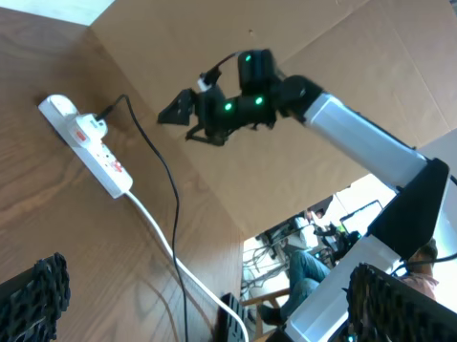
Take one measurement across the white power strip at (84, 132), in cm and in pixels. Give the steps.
Real size ~ 20.8 cm
Opposite edges: (52, 94), (130, 187)
Apparent size = sqrt((130 - 52)**2 + (187 - 94)**2) = 121 px
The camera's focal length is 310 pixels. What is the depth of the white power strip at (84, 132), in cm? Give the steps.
Depth = focal length * real size / apparent size = 310 * 20.8 / 121 = 53.3 cm
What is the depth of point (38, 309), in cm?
8.6
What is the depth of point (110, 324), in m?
0.409
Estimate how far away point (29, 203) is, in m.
0.402
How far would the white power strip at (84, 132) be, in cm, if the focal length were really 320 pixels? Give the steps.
Depth = focal length * real size / apparent size = 320 * 20.8 / 121 = 55.0 cm
